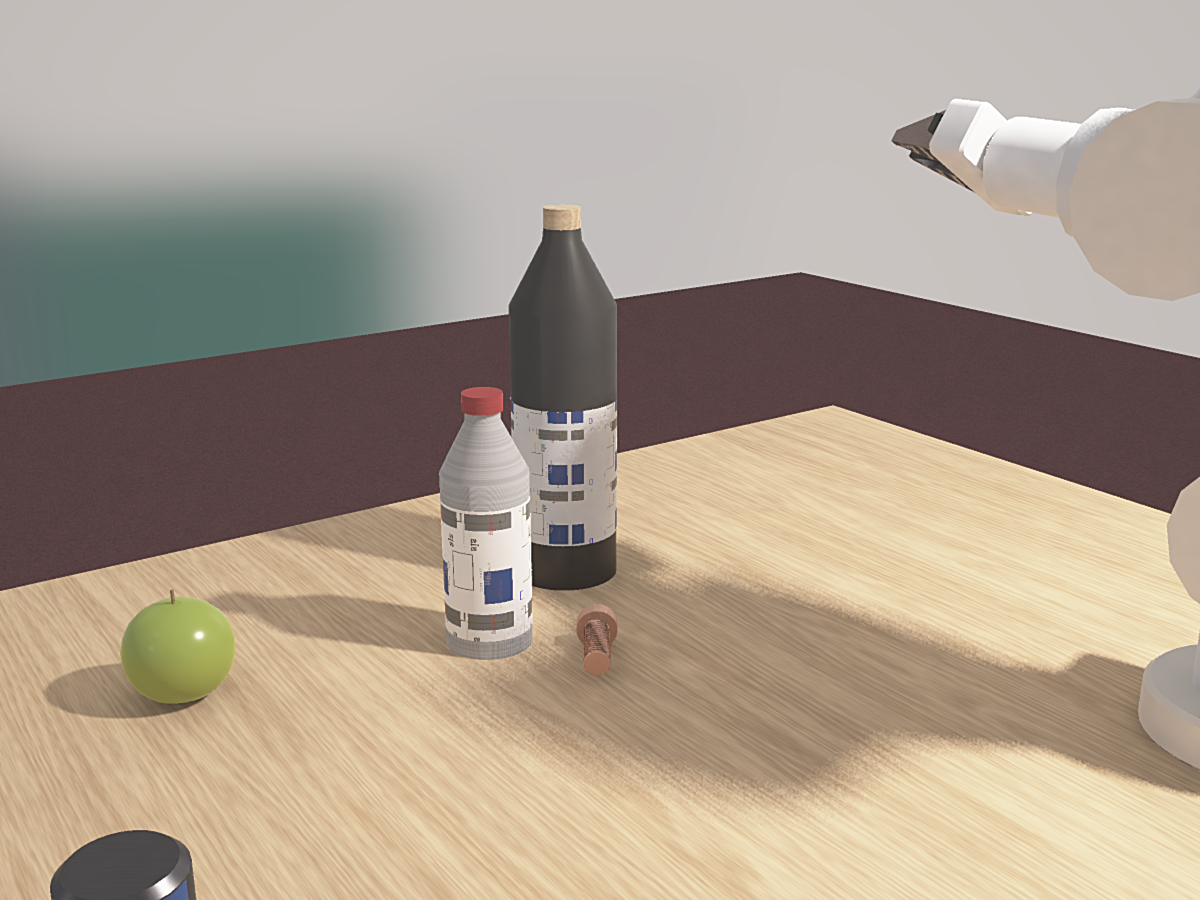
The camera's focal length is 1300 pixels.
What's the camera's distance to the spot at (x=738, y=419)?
441.2 cm

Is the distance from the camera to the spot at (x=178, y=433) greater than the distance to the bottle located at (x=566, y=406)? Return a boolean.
True

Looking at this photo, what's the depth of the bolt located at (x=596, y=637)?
94.4 cm

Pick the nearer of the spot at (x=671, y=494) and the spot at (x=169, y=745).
The spot at (x=169, y=745)

